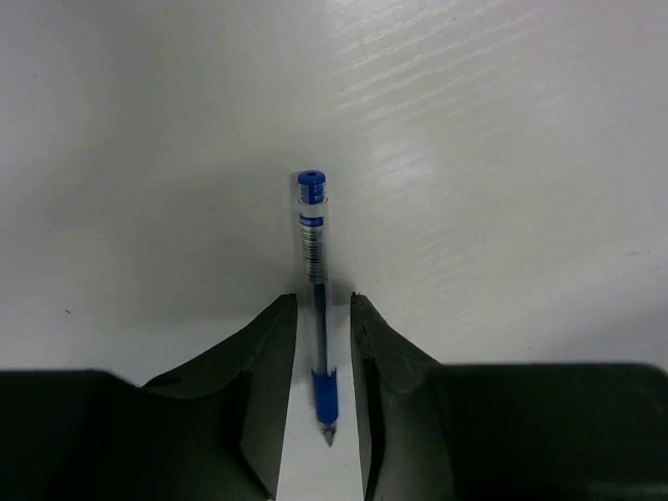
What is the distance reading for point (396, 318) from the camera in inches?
6.26

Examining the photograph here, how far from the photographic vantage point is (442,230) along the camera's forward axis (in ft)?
0.461

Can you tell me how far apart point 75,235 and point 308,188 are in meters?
0.071

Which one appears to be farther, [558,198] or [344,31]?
[558,198]

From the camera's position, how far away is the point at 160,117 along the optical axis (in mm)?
107

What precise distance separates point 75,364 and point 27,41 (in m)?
0.107

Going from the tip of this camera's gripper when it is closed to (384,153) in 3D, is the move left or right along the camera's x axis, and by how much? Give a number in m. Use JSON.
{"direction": "right", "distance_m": 0.021}

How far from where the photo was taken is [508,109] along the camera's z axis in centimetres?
12.1

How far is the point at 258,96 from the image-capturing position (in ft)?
0.356

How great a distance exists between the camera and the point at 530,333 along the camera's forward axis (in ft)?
0.577

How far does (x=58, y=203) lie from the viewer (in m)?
0.115

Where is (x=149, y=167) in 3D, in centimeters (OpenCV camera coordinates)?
(-5.3, -2.3, 11.4)

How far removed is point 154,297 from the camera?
137 millimetres

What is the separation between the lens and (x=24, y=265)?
12.4 centimetres

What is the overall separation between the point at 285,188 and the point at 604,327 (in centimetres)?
15.6

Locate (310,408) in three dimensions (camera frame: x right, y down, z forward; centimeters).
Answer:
(-1.2, 7.0, 18.1)

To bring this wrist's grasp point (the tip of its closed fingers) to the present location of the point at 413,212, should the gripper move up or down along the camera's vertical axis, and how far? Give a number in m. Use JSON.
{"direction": "up", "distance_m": 0.031}

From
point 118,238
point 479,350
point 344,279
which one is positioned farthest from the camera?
point 479,350

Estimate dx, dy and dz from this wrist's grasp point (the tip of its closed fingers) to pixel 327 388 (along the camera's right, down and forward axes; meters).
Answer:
(0.002, 0.040, 0.023)

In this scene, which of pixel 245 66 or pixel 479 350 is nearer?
pixel 245 66

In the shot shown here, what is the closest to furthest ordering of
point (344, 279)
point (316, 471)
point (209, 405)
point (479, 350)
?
point (209, 405)
point (344, 279)
point (479, 350)
point (316, 471)

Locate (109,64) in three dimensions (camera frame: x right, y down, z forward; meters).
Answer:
(-0.056, -0.046, 0.099)

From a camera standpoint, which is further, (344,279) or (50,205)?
(344,279)

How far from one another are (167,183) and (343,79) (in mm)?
58

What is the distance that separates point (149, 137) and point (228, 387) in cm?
7.6

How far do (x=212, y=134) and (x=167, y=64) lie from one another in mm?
20

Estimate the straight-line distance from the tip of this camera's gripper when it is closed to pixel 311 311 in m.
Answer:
0.005
